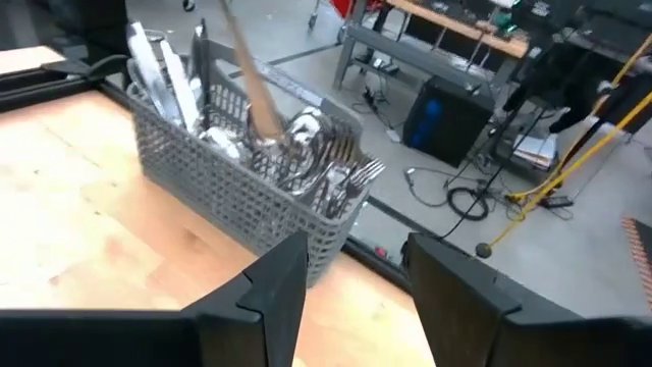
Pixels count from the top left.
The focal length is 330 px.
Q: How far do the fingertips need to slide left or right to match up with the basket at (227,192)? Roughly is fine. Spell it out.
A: Left thirteen centimetres
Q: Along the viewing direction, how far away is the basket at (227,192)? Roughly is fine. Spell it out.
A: Forty centimetres
